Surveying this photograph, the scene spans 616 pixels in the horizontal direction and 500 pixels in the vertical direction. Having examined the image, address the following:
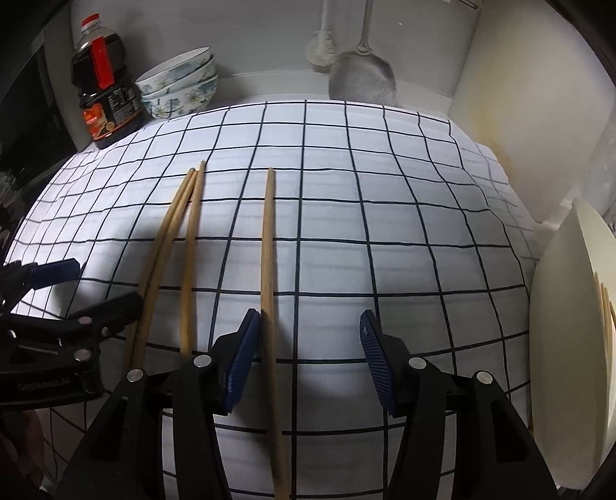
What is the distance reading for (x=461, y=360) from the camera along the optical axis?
114 millimetres

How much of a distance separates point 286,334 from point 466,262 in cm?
13.9

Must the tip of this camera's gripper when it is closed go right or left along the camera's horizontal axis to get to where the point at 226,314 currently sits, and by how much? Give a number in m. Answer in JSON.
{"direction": "left", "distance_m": 0.048}

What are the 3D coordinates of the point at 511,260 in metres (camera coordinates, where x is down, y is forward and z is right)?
(-0.001, 0.149, 0.175)

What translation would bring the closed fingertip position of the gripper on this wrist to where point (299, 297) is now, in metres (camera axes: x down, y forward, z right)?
(-0.016, 0.007, -0.007)

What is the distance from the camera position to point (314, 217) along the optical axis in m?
0.17

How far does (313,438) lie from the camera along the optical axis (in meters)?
0.09

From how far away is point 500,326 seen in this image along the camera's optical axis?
0.403 feet

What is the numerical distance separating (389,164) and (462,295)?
14.0 cm

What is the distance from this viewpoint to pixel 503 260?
150 mm

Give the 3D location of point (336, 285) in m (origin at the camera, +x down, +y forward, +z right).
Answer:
(0.014, 0.141, 0.016)

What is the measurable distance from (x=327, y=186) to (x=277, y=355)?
0.13m

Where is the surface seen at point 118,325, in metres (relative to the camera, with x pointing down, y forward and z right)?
(0.033, 0.090, -0.099)

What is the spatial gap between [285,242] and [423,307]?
98 mm

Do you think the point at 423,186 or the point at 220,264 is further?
the point at 423,186

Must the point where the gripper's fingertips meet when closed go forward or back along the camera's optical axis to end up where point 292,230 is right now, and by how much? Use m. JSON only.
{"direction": "forward", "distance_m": 0.031}

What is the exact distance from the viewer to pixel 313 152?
21.2 centimetres

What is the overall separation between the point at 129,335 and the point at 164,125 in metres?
0.26

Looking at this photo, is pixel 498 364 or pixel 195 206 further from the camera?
pixel 195 206

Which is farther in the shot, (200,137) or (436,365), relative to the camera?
(200,137)

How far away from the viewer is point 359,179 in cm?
19.3

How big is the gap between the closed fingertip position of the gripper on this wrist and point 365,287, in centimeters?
4.1

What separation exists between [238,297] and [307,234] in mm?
62

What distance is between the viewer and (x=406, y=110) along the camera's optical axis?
23.8cm

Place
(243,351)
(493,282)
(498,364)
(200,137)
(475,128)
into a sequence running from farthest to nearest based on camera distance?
(475,128) > (200,137) > (493,282) > (498,364) > (243,351)

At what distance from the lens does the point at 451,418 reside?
96 millimetres

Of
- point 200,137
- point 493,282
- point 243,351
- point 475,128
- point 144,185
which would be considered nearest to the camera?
point 243,351
